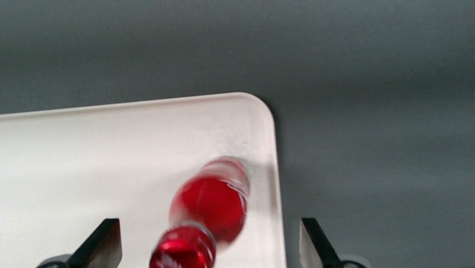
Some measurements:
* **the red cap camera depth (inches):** 5
